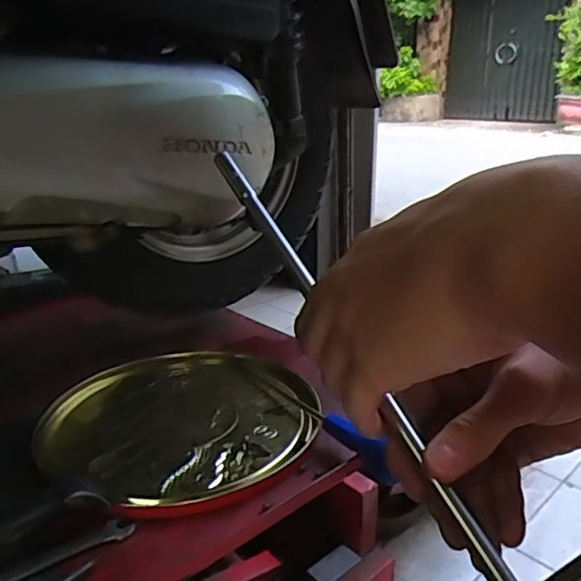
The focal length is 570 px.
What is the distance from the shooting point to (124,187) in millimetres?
456

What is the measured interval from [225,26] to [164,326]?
15.97 inches

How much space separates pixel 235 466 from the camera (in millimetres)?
483

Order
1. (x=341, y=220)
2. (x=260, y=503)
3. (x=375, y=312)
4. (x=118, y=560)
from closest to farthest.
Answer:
(x=375, y=312), (x=118, y=560), (x=260, y=503), (x=341, y=220)

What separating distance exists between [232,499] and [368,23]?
60.1cm

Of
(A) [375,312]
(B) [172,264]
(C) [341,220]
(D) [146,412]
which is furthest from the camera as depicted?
(C) [341,220]

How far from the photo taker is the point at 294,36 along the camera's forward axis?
61.4 cm

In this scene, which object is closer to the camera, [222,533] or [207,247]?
[222,533]

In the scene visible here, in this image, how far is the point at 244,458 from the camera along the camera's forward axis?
49.3cm

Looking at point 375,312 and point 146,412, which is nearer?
point 375,312

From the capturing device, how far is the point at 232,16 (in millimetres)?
490

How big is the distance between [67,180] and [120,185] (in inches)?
1.62

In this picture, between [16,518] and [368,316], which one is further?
[16,518]

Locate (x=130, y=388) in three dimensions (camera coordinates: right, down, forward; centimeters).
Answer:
(-17.1, 10.5, 60.9)

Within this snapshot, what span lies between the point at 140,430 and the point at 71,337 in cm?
28.5

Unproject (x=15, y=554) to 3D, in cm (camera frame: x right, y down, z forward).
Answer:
(-18.8, 18.0, 38.7)

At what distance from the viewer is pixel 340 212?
1.805 metres

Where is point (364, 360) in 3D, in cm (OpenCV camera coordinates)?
(2.8, 2.6, 21.3)

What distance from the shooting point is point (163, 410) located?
0.573m

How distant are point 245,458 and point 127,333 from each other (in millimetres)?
327

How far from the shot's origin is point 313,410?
539mm

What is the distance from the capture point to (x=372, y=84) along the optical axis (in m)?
0.848

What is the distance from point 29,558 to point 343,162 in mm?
1512
